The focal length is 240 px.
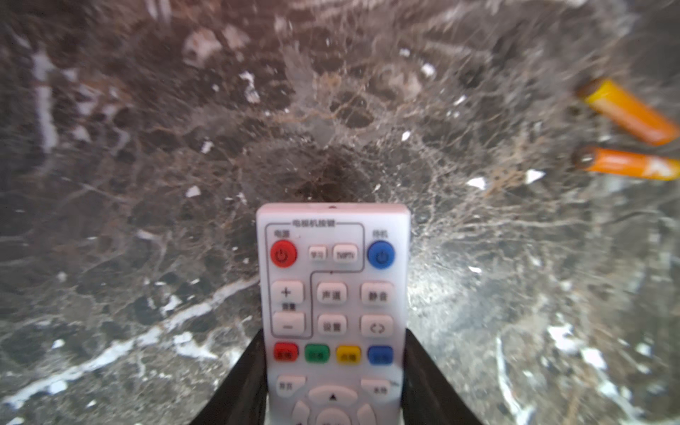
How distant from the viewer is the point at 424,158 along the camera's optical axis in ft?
0.369

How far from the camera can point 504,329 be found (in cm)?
12.3

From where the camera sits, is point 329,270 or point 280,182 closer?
point 329,270

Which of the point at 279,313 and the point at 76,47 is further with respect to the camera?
the point at 76,47

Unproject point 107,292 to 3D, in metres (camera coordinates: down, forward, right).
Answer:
(0.038, 0.112, -0.105)

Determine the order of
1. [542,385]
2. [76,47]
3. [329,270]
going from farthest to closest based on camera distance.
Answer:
[542,385], [76,47], [329,270]

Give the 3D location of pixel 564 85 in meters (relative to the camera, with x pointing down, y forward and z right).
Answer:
(-0.053, 0.112, 0.110)

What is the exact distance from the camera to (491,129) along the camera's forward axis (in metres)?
0.113

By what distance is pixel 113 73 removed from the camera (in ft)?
0.336

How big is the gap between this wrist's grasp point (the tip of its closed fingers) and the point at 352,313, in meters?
0.026

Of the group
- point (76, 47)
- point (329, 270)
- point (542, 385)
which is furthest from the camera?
point (542, 385)

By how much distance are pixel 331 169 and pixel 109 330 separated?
0.419 ft

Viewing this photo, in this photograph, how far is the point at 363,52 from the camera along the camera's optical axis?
0.350ft

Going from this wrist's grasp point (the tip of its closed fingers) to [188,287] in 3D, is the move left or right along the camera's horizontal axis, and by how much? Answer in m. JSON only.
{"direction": "left", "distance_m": 0.068}

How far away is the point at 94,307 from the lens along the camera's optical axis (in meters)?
0.112

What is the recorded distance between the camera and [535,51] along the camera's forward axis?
11.0cm

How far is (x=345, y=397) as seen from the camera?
0.080m

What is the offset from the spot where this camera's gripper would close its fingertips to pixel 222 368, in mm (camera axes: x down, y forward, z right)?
(25, 24, -54)

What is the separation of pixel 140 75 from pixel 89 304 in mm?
101

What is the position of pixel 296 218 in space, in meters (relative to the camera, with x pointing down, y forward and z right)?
(0.004, 0.074, -0.011)

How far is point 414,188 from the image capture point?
0.114m

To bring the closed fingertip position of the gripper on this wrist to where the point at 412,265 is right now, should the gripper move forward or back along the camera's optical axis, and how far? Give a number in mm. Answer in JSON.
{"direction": "forward", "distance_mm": 23}

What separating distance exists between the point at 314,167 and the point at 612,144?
146 mm

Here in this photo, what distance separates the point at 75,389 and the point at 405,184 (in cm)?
18.4

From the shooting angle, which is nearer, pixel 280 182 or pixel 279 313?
pixel 279 313

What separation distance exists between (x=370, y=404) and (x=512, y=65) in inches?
5.72

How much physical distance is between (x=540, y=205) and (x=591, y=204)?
2.7 cm
